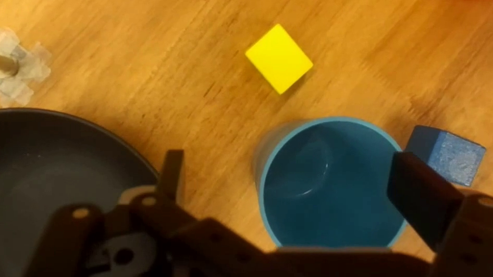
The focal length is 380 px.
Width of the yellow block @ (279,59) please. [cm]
Around 3.5cm, I'd say.

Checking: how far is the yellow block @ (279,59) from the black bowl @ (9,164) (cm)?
Just about 18.5cm.

